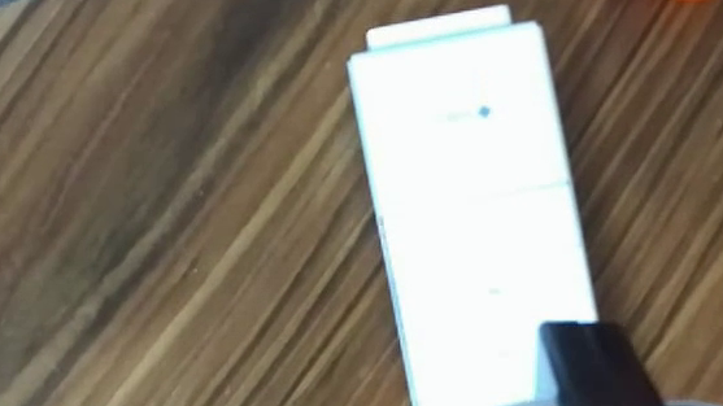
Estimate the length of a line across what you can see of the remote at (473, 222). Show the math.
Physical span ≈ 4.4 cm
Opposite edges: (381, 241), (576, 203)
Span in pixels = √((576 − 381)² + (241 − 203)²) = 199 px
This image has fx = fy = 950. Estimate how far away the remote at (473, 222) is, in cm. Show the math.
Distance from the camera = focal length × physical span ÷ span in pixels = 950 × 4.4 ÷ 199 = 21.0 cm
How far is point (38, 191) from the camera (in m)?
0.22
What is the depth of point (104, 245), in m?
0.22
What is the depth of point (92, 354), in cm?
22.3
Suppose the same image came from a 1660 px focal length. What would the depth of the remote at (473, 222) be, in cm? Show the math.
Distance from the camera = focal length × physical span ÷ span in pixels = 1660 × 4.4 ÷ 199 = 36.7 cm
